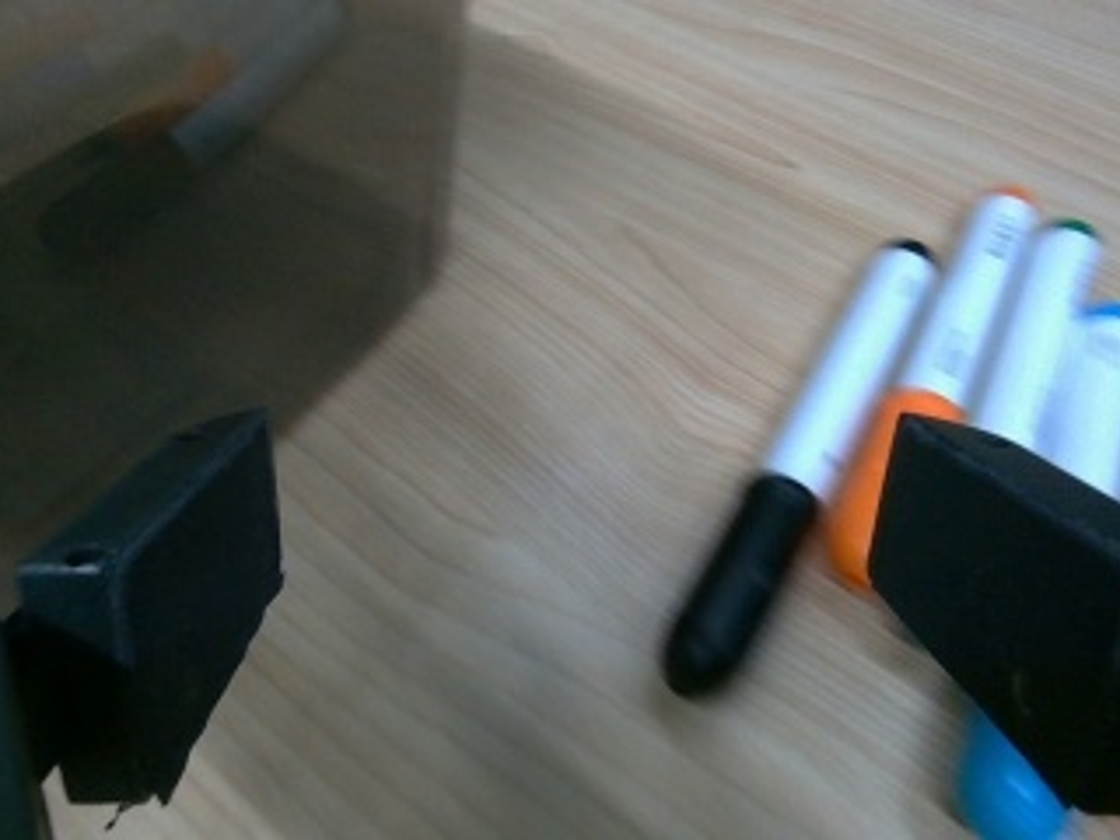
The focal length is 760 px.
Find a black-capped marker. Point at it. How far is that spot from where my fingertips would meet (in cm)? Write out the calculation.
Where the fingertips would meet: pixel (559, 463), depth ≈ 11.2 cm
Black-capped marker: pixel (729, 603), depth ≈ 13.8 cm
Forward = object depth - fingertip depth = 13.8 - 11.2 = 2.6 cm
Right of the fingertips ≈ 3.3 cm
Down from the fingertips ≈ 2.7 cm
Distance = √(forward² + right² + down²) = √(2.6² + 3.3² + 2.7²) = 5.0 cm
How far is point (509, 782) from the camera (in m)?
0.135
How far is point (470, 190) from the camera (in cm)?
22.1
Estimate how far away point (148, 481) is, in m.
0.075
